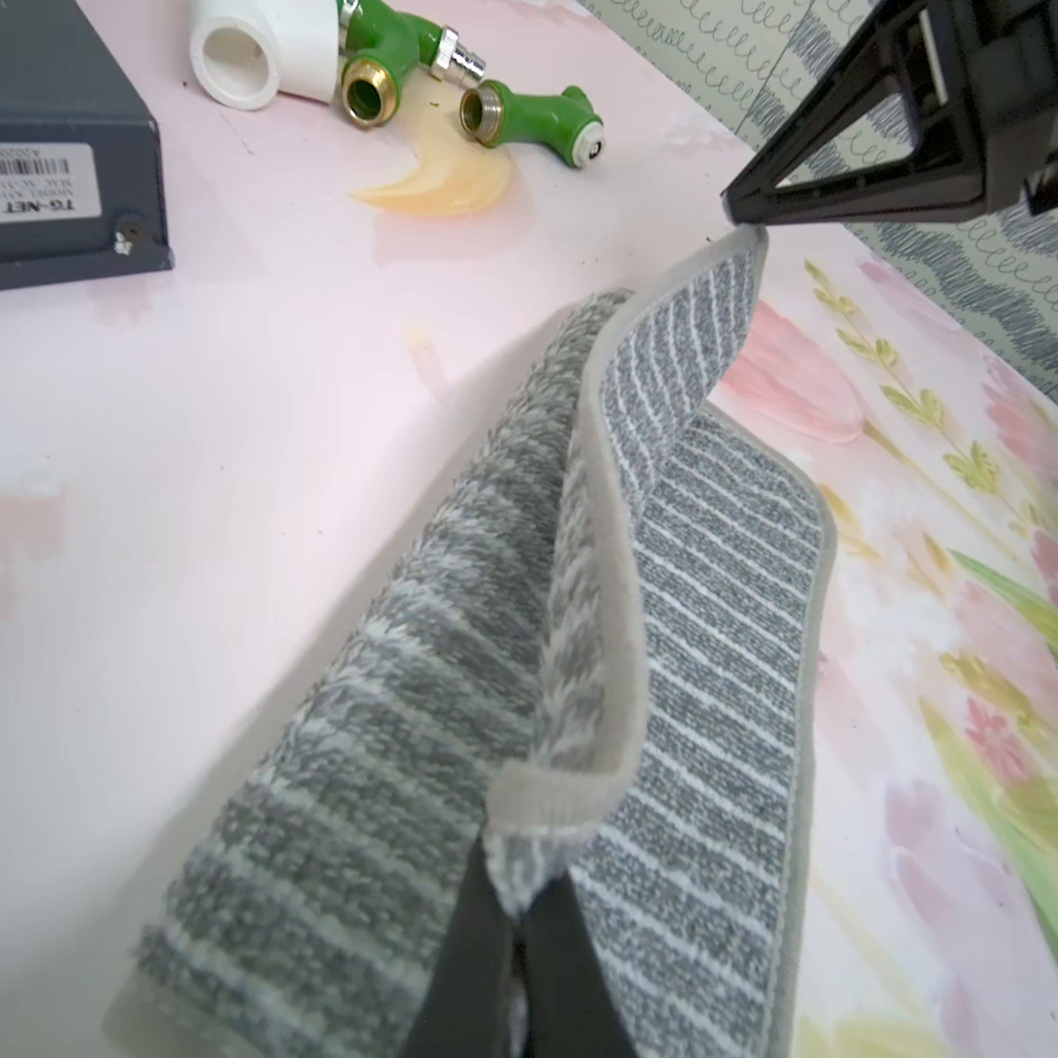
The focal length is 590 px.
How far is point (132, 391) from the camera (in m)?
0.155
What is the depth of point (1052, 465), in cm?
36.3
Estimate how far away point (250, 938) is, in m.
0.107
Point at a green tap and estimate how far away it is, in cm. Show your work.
Pixel: (501, 115)
Edge pixels: (462, 100), (603, 134)
Apparent size = sqrt((603 - 462)**2 + (134 - 100)**2) = 145 px
True size ~ 7.7 cm
Distance from the camera = focal length * true size / apparent size = 590 * 7.7 / 145 = 31.3 cm
